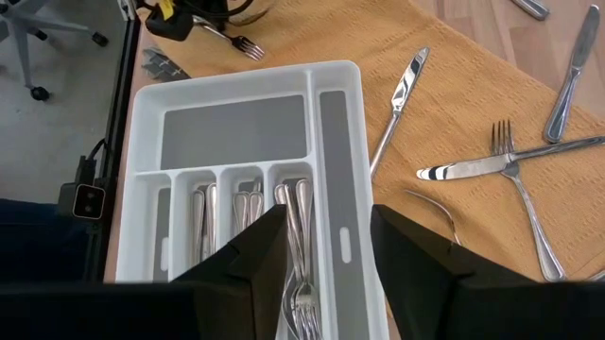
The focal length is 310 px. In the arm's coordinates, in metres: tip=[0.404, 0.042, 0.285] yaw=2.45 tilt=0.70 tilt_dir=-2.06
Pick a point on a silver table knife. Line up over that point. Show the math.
Silver table knife: pixel (410, 76)
Going straight down, the gripper lands at: (350, 257)
Error right in the picture ≈ 0.093 m
Error up in the picture ≈ 0.237 m
Picture right, in the arm's axes = (cos(yaw), sin(yaw)) = (cos(2.45), sin(2.45)) = (-0.770, 0.638)
Picture up, in the arm's axes = (-sin(yaw), cos(yaw)) = (-0.638, -0.770)
Move = error right × picture right + error up × picture up = 0.093 × (-0.770, 0.638) + 0.237 × (-0.638, -0.770) = (-0.223, -0.123) m
New position = tip + move = (0.404, 0.042) + (-0.223, -0.123) = (0.181, -0.081) m
Distance to move = √((-0.223)² + (-0.123)²) = 0.255 m
Lined up before moving (within 0.02 m)? 0.255 ≥ 0.02, so no
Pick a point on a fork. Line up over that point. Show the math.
Fork: pixel (503, 144)
Going straight down, the gripper lands at: (350, 257)
Error right in the picture ≈ 0.194 m
Error up in the picture ≈ 0.132 m
Picture right, in the arm's axes = (cos(yaw), sin(yaw)) = (cos(2.45), sin(2.45)) = (-0.770, 0.638)
Picture up, in the arm's axes = (-sin(yaw), cos(yaw)) = (-0.638, -0.770)
Move = error right × picture right + error up × picture up = 0.194 × (-0.770, 0.638) + 0.132 × (-0.638, -0.770) = (-0.234, 0.022) m
New position = tip + move = (0.404, 0.042) + (-0.234, 0.022) = (0.170, 0.064) m
Distance to move = √((-0.234)² + 0.022²) = 0.235 m
Lined up before moving (within 0.02 m)? 0.235 ≥ 0.02, so no
